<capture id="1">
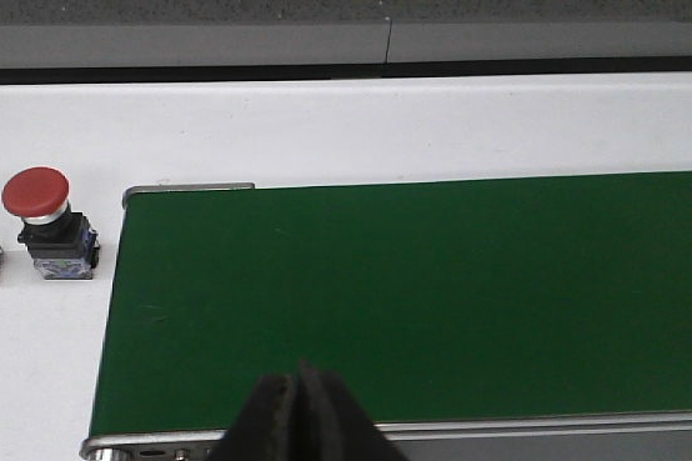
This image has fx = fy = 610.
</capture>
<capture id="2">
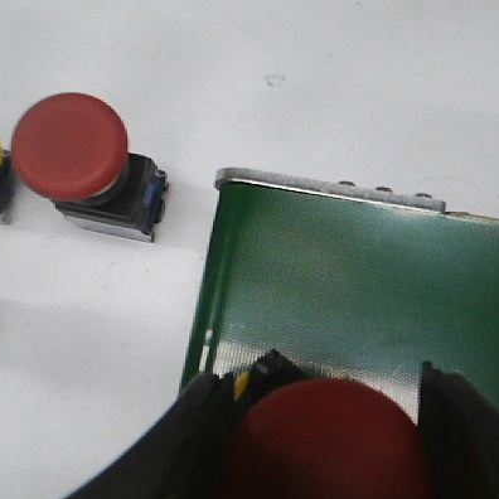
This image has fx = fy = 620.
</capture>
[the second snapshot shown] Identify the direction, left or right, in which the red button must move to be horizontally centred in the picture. Right.
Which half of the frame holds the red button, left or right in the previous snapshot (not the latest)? Left.
